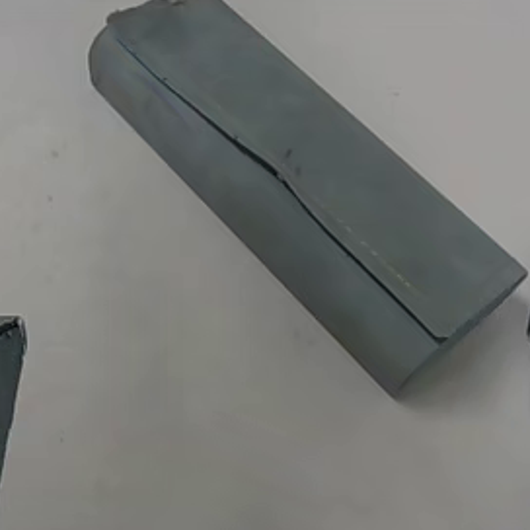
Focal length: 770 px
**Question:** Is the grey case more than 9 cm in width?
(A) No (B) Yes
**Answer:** (A)

